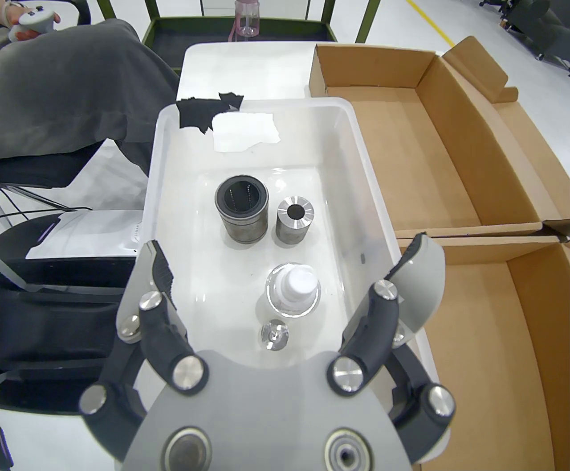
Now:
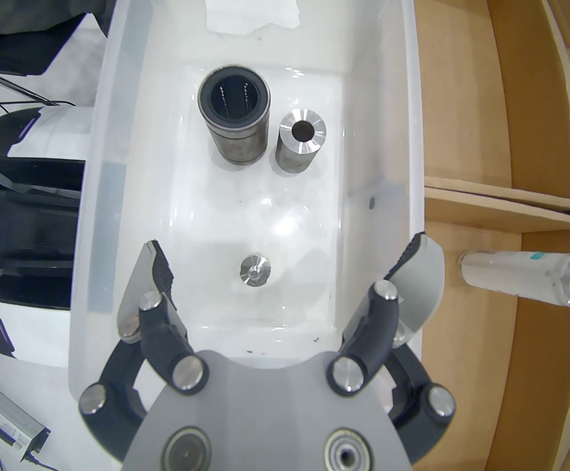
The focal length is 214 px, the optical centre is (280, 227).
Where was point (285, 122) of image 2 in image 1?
[281, 207]
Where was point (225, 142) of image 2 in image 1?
[237, 228]
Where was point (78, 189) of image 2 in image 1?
[89, 284]
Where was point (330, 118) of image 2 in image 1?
[314, 199]
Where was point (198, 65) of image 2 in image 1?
[208, 174]
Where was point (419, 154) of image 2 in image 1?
[385, 216]
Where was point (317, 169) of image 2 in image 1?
[312, 238]
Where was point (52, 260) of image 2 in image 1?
[59, 360]
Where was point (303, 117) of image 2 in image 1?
[294, 201]
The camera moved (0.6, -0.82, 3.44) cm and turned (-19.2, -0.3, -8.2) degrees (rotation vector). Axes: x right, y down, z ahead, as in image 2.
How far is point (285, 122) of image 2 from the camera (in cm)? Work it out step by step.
Same point in image 1: (281, 207)
Lens distortion: small
Corrected for the turn = (281, 207) rotated by (19.2, 0.3, 8.2) degrees = (291, 130)
Disparity in y = 130 − 122 = 8 px, too small to triangulate
Depth by eye ≈ 17.2 cm
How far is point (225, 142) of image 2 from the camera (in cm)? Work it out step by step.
Same point in image 1: (237, 228)
Lens distortion: small
Corrected for the turn = (237, 228) rotated by (19.2, 0.3, 8.2) degrees = (241, 147)
Disparity in x = 241 − 225 = 16 px
Pixels from centre = 241 − 280 = -39 px
Depth = (focal length × move right − pixels from centre × move ahead) / disparity = (214 × 0.6 − (-39) × 3.44) / 16 = (128.4 − (-134.16)) / 16 = 262.56 / 16 = 16.4 cm
